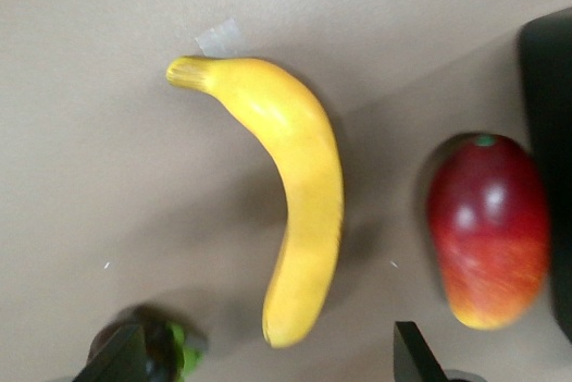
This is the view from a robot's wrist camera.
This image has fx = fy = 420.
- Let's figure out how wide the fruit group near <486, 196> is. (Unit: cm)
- The true width of the fruit group near <486, 196> is 6.0 centimeters.
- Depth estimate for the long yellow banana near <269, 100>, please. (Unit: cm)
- Relative to the camera, the long yellow banana near <269, 100> sits at a depth of 21.7 centimeters.
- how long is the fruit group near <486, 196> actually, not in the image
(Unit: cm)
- Judging from the image, the fruit group near <486, 196> is about 11.2 centimeters long.
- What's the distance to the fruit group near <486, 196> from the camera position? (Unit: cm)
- The camera sees the fruit group near <486, 196> at a depth of 21.4 centimeters.
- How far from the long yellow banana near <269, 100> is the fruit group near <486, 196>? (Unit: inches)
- The straight-line distance between the fruit group near <486, 196> and the long yellow banana near <269, 100> is 4.8 inches.
